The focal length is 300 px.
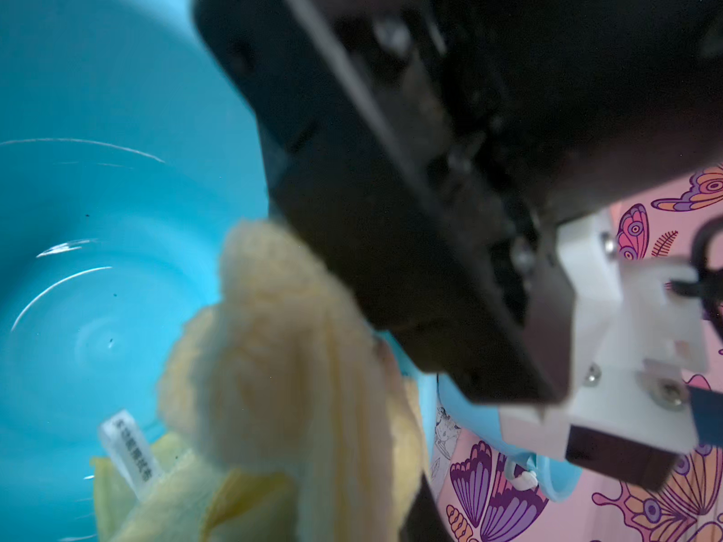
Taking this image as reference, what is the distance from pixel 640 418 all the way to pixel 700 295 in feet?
0.110

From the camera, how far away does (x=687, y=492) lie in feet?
1.247

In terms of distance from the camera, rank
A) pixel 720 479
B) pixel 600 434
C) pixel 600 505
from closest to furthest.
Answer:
pixel 600 434 < pixel 720 479 < pixel 600 505

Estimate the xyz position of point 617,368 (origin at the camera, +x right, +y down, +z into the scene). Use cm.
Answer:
(7.4, 2.6, 8.4)

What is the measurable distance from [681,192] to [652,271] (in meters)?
0.694

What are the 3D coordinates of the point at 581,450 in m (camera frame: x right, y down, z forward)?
(0.068, 0.052, 0.091)

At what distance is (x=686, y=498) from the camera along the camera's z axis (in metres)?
0.379

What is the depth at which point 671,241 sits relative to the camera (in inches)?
19.63

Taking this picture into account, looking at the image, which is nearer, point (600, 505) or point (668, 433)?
point (668, 433)

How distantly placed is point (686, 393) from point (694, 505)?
20.41 inches

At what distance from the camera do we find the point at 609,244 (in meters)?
0.058

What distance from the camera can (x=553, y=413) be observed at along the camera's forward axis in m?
0.089

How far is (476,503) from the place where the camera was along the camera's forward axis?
53.1 cm

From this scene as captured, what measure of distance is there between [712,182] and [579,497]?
0.542 metres

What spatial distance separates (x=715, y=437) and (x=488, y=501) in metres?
0.566

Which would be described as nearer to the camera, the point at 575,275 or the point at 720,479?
the point at 575,275

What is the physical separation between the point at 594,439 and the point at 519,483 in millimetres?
370

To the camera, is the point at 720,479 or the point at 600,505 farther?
the point at 600,505

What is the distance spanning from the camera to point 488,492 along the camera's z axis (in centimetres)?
52.5

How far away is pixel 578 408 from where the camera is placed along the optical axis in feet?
0.275

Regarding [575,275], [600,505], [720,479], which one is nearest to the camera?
[575,275]

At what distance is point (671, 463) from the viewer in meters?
0.076

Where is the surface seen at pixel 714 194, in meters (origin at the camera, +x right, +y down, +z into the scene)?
(0.604, -0.122, 0.484)
